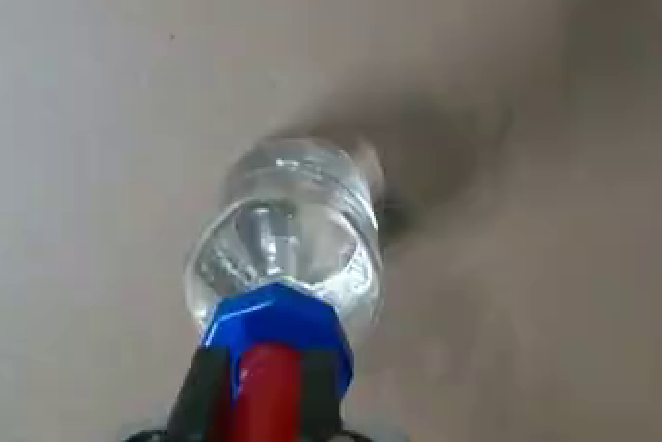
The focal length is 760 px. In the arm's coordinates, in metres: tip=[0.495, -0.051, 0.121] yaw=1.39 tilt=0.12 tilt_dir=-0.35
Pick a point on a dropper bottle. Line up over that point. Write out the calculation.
Dropper bottle: pixel (312, 205)
Spot straight below the gripper: (268, 386)
Offset right in the image ≈ 0.008 m
Offset up in the image ≈ 0.016 m
Image right, in the arm's axes = (cos(yaw), sin(yaw)) = (cos(1.39), sin(1.39)) = (0.180, 0.984)
Image up, in the arm's axes = (-sin(yaw), cos(yaw)) = (-0.984, 0.180)
Move = offset right × image right + offset up × image up = 0.008 × (0.180, 0.984) + 0.016 × (-0.984, 0.180) = (-0.014, 0.011) m
Target = tip + move = (0.495, -0.051) + (-0.014, 0.011) = (0.481, -0.040) m
Distance to move = √((-0.014)² + 0.011²) = 0.018 m
Already lined up (within 0.02 m)? 0.018 < 0.02, so yes
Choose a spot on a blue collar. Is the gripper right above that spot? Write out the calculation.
Blue collar: pixel (275, 320)
Spot straight below the gripper: (268, 386)
Offset right in the image ≈ 0.002 m
Offset up in the image ≈ 0.008 m
Image right, in the arm's axes = (cos(yaw), sin(yaw)) = (cos(1.39), sin(1.39)) = (0.180, 0.984)
Image up, in the arm's axes = (-sin(yaw), cos(yaw)) = (-0.984, 0.180)
Move = offset right × image right + offset up × image up = 0.002 × (0.180, 0.984) + 0.008 × (-0.984, 0.180) = (-0.008, 0.003) m
Target = tip + move = (0.495, -0.051) + (-0.008, 0.003) = (0.487, -0.048) m
Distance to move = √((-0.008)² + 0.003²) = 0.009 m
Lined up (within 0.02 m)? 0.009 < 0.02, so yes
